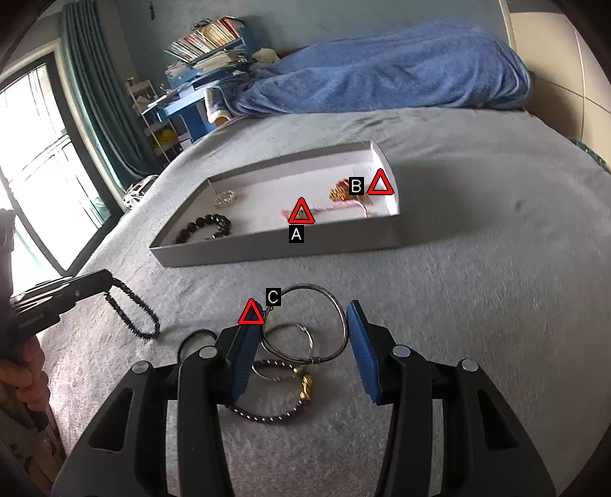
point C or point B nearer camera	Point C
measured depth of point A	27 centimetres
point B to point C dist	24 centimetres
